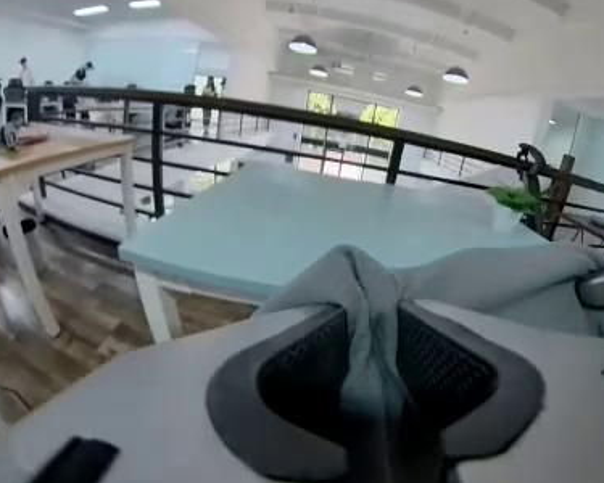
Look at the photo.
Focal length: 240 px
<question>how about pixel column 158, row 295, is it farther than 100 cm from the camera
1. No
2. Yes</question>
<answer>1</answer>
